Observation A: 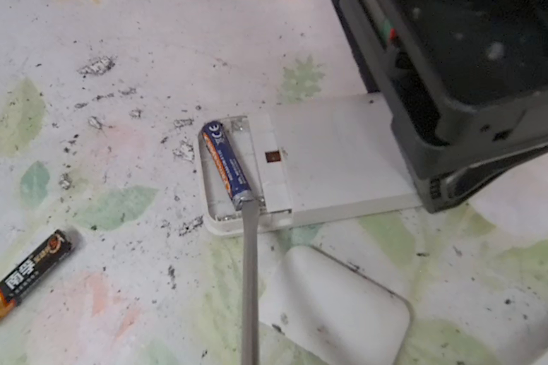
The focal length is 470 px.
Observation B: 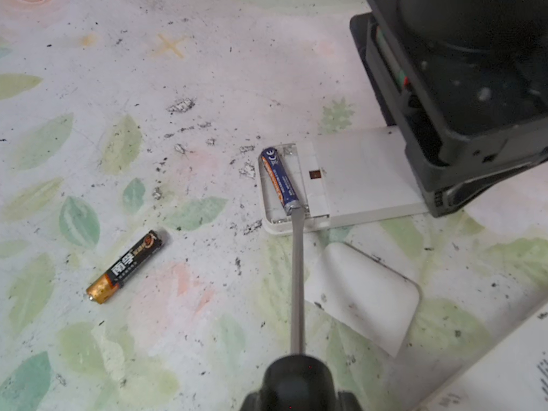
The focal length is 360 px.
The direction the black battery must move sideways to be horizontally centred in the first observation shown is right.
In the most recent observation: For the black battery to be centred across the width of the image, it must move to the right.
